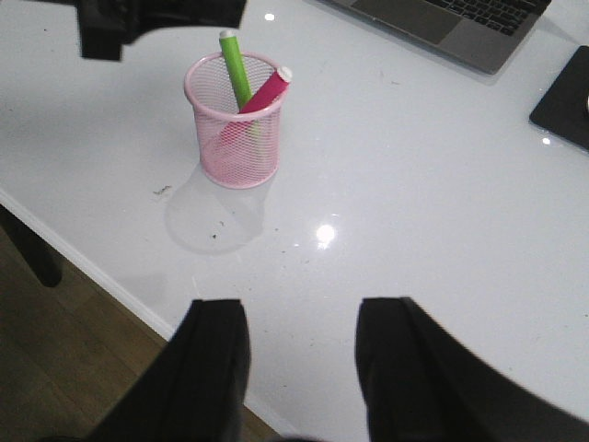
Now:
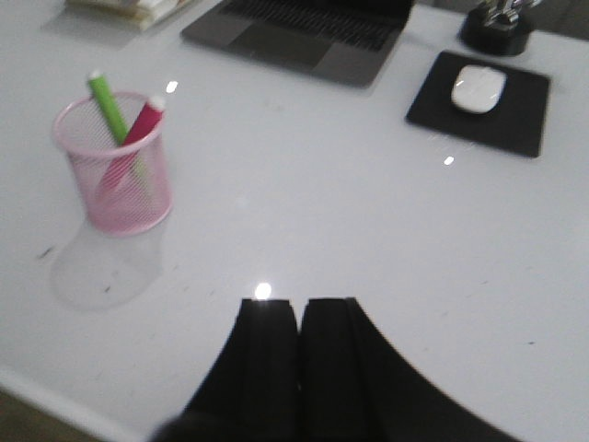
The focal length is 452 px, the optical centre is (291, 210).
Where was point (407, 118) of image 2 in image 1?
[531, 117]
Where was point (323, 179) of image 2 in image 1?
[429, 167]
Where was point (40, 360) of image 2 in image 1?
[151, 289]
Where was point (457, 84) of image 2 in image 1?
out of view
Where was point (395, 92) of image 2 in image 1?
[521, 84]
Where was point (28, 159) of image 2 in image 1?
[152, 95]
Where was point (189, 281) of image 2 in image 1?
[286, 245]
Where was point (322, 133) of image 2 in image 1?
[435, 118]
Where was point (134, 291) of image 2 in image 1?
[236, 244]
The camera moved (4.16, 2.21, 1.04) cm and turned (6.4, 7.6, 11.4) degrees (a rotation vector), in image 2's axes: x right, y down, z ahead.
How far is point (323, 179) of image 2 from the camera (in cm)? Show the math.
Match in image 1: (429, 167)
Lens distortion: small
Without the rotation = (429, 167) rotated by (-6.4, -7.6, -11.4) degrees = (359, 198)
Disparity in x = 359 - 323 = 36 px
Pixels from centre = 359 - 291 = 68 px
Depth = (focal length * move right - pixels from centre * move ahead) / disparity = (452 * 4.16 - 68 * 1.04) / 36 = (1880.32 - 70.72) / 36 = 1809.6 / 36 = 50.3 cm
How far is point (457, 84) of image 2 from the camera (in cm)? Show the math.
Match in image 1: out of view, so can't triangulate
Estimated depth: about 60.5 cm
